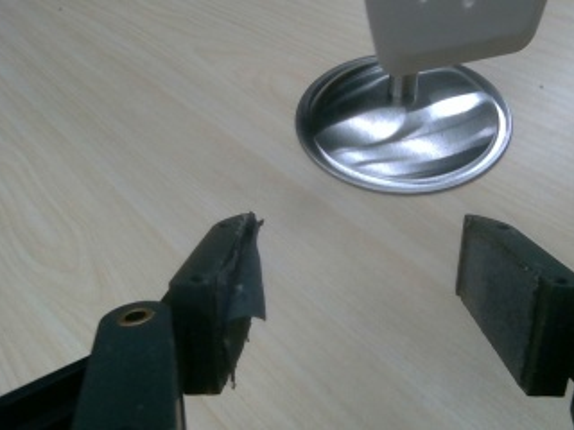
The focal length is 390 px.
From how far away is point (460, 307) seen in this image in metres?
0.187

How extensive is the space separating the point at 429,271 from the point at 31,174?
272 mm

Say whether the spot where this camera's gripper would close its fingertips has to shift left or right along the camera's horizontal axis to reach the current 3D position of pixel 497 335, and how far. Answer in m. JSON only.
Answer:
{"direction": "right", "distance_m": 0.025}

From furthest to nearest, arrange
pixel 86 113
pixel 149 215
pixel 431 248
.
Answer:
pixel 86 113, pixel 149 215, pixel 431 248

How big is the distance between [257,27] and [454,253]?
0.279m

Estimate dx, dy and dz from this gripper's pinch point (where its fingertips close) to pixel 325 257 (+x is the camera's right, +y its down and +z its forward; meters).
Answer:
(0.003, 0.017, 0.103)

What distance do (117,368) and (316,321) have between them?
14.6cm

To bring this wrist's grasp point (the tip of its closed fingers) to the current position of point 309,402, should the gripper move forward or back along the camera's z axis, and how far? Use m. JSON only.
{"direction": "forward", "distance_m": 0.062}

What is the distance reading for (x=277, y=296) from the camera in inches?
8.06

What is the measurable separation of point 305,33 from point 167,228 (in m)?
0.222

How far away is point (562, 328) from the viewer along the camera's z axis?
6.5 cm

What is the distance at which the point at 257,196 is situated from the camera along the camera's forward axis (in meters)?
0.246

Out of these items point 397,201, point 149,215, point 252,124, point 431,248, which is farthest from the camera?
point 252,124

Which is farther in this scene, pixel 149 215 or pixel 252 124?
pixel 252 124

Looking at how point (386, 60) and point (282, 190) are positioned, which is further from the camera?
point (282, 190)

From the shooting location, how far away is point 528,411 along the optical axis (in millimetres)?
157

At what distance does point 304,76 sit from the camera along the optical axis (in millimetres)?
312

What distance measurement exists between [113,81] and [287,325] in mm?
266

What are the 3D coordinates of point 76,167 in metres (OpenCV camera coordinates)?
(-0.145, -0.033, 0.284)

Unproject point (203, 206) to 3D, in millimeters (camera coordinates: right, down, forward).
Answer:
(-51, -5, 247)

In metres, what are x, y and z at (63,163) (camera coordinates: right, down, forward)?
(-0.156, -0.036, 0.288)

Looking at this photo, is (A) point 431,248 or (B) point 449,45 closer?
(B) point 449,45

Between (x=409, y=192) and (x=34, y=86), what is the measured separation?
0.327 m

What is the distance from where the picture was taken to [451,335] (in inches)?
7.07

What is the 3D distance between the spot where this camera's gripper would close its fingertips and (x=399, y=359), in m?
0.096

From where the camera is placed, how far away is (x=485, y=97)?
0.265 m

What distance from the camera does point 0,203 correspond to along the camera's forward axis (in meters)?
0.274
